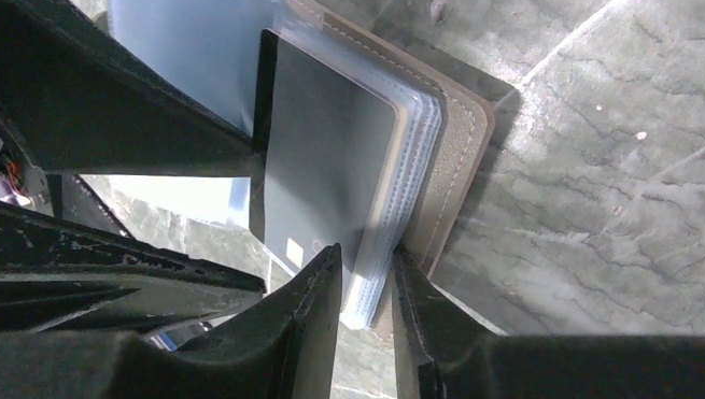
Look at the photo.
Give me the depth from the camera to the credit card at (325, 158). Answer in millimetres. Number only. 145
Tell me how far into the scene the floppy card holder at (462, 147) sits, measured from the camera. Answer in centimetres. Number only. 12.0
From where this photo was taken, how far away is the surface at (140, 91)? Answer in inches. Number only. 5.6
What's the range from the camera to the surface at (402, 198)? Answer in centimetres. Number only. 13.2
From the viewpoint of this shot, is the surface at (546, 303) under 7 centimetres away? no
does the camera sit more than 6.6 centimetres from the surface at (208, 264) yes
